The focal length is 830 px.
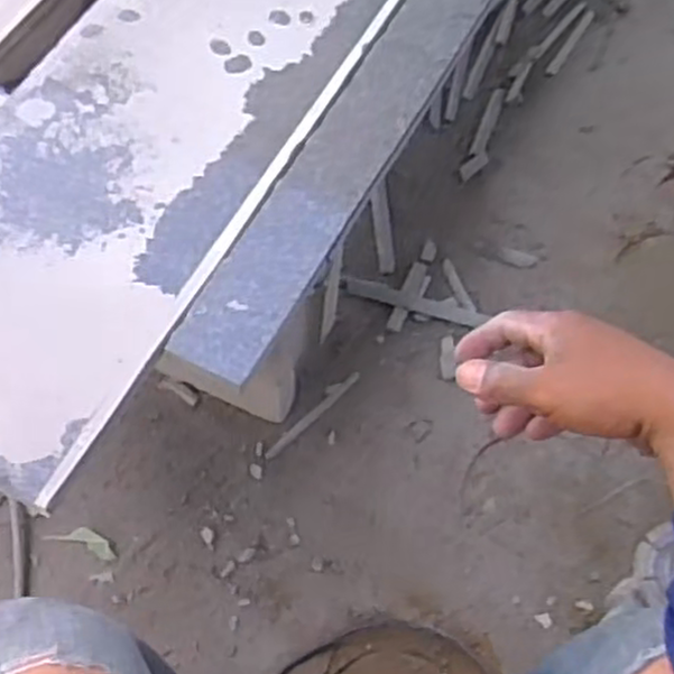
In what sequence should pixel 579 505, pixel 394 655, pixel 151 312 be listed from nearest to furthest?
1. pixel 151 312
2. pixel 394 655
3. pixel 579 505

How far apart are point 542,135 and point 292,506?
61.9cm

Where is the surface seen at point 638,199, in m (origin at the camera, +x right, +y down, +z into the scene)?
(0.375, -0.166, 1.127)

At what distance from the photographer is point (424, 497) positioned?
0.89 m

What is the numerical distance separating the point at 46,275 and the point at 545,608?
58.1cm

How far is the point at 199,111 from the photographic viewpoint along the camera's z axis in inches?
31.84

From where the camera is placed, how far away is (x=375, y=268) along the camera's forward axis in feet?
3.38

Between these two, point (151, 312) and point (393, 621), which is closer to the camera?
point (151, 312)

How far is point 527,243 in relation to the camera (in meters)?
1.06

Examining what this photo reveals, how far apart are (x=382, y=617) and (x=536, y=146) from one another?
66.0 centimetres

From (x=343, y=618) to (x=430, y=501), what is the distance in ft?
0.52

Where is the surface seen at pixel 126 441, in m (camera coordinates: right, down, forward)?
(-0.230, 0.115, 0.879)

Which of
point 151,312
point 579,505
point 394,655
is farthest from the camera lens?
point 579,505

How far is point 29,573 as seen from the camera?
799 mm

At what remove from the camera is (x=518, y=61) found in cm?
123.4

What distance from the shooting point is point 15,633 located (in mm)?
356

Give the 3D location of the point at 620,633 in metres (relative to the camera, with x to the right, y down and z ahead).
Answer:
(0.152, 0.161, 0.449)

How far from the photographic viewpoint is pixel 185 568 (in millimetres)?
820

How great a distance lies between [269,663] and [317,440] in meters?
0.24

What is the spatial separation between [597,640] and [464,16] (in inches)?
25.82

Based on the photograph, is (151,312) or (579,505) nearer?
(151,312)

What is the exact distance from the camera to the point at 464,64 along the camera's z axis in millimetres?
1239

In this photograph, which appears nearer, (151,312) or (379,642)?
(151,312)
